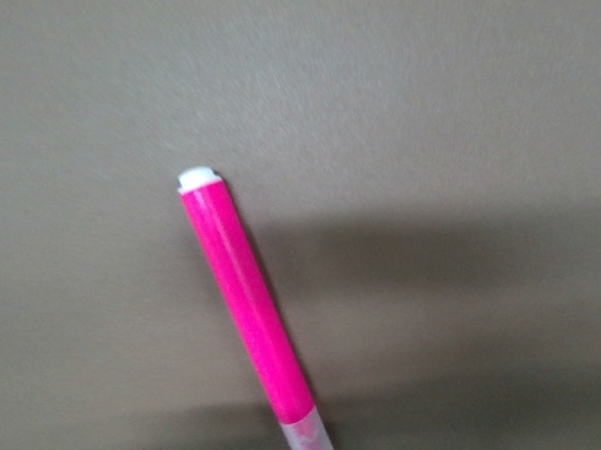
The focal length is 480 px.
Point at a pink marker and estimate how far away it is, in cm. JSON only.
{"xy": [205, 195], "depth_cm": 16.0}
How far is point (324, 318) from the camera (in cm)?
17.7
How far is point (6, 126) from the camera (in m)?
0.159
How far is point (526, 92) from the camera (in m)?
0.156
